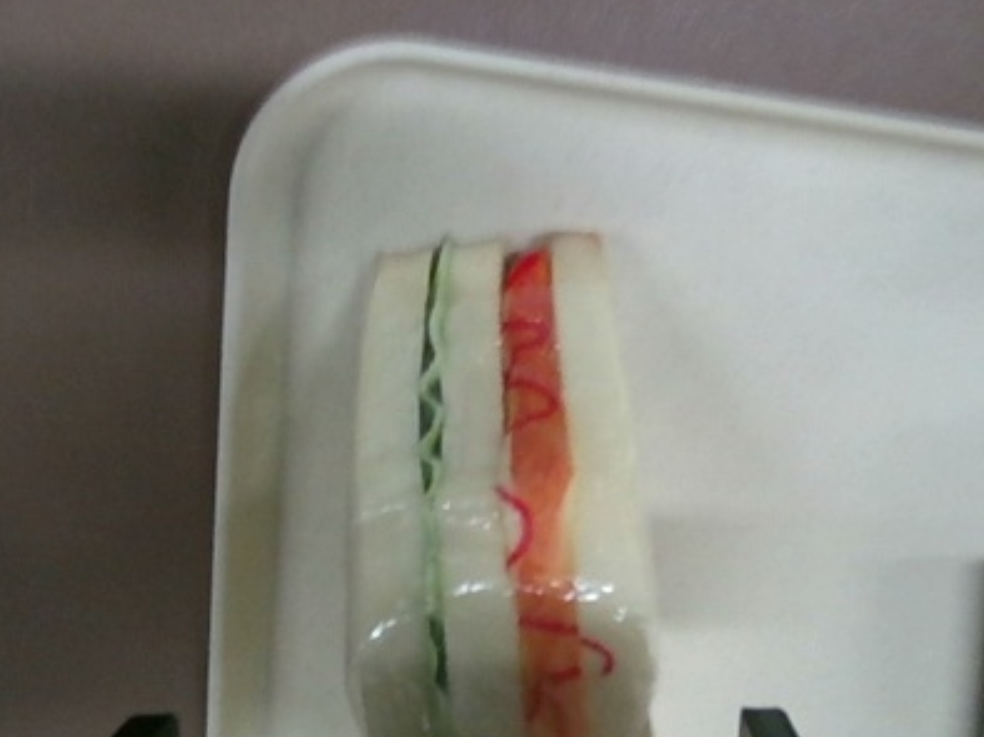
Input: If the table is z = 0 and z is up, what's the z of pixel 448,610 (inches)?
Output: ~3.2 inches
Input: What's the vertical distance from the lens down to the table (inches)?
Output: ~8.2 inches
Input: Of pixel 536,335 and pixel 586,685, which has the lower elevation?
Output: Pixel 536,335
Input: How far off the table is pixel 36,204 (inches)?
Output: ~0.0 inches
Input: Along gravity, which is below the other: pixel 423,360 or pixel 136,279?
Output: Pixel 136,279
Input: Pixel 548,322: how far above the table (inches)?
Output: ~1.5 inches
